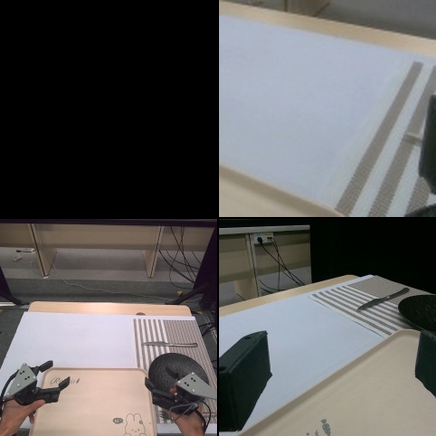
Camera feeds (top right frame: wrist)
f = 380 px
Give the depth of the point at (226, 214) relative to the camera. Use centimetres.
26.8 cm

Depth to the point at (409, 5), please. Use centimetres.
248.1 cm

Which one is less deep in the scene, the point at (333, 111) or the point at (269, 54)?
The point at (333, 111)

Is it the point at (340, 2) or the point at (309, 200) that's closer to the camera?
The point at (309, 200)

